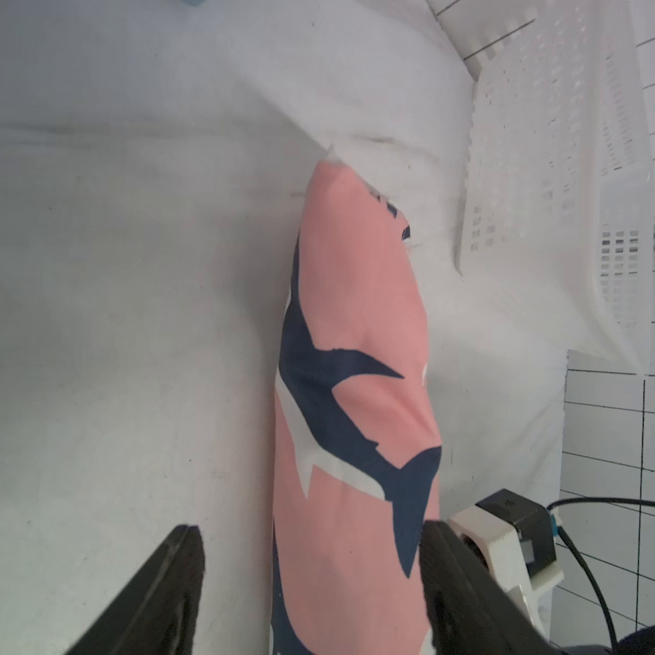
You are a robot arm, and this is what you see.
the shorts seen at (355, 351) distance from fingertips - 7.9 centimetres
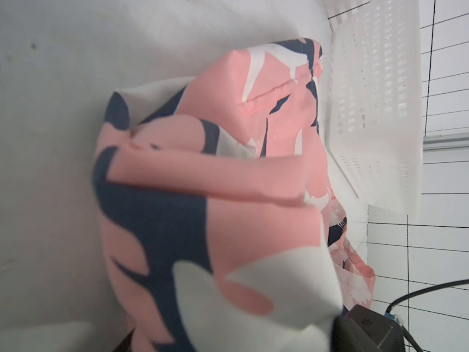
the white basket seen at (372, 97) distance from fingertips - 30.0 centimetres
